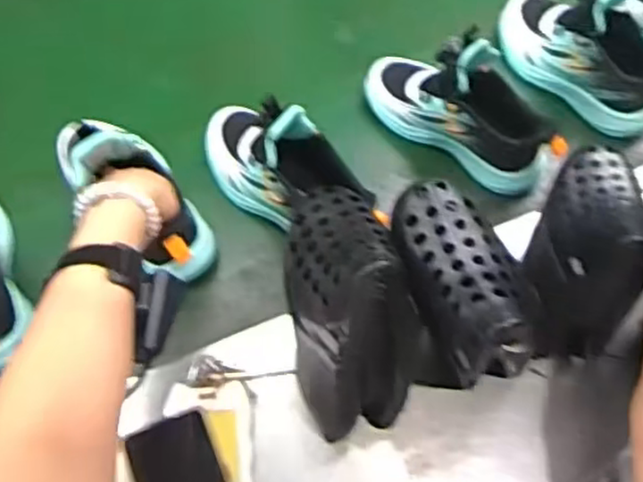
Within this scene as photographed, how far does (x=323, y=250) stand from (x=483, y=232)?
105 millimetres

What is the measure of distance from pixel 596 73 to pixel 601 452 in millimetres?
381

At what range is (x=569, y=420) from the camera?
611 millimetres

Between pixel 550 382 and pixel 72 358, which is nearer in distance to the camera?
pixel 72 358

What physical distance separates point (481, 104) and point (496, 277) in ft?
1.10

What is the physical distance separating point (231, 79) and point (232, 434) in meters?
0.62

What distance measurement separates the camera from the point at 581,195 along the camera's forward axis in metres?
0.56

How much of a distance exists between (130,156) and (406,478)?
0.37 metres

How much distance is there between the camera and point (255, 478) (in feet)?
1.90

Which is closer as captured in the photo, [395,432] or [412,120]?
[395,432]

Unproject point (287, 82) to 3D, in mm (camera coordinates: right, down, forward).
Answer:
(-52, -241, 1075)

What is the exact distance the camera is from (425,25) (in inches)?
40.17

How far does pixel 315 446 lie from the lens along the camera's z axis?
0.59 meters

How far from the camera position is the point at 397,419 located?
0.60 m

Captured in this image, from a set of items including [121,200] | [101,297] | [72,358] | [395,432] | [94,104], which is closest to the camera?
[72,358]

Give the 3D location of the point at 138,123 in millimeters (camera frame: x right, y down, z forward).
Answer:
(-263, -169, 1023)

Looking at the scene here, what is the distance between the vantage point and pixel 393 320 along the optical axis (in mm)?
449

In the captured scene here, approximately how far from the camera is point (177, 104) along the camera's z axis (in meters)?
1.05

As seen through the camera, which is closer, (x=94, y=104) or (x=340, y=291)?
(x=340, y=291)

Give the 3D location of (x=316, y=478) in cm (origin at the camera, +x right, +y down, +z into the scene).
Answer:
(-0.4, 19.8, 58.3)

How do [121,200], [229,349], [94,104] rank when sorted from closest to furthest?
[121,200] → [229,349] → [94,104]

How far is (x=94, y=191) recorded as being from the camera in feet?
1.80

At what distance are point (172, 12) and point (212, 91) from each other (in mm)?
124
